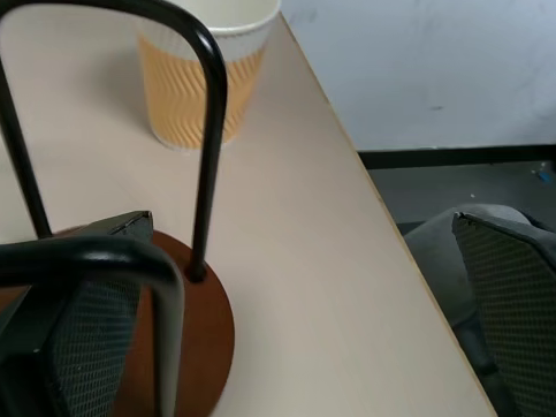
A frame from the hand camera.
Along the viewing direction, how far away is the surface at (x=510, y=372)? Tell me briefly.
It's 3.3in away.

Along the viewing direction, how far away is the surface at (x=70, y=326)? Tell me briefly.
It's 2.5in away.

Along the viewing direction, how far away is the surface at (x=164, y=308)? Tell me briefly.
It's 3.2in away.

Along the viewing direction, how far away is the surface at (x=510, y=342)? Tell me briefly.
It's 3.3in away.

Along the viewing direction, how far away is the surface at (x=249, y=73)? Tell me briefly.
It's 9.1in away.

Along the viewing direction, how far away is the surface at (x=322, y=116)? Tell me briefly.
It's 12.1in away.

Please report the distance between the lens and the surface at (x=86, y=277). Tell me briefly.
Roughly 2.6in.

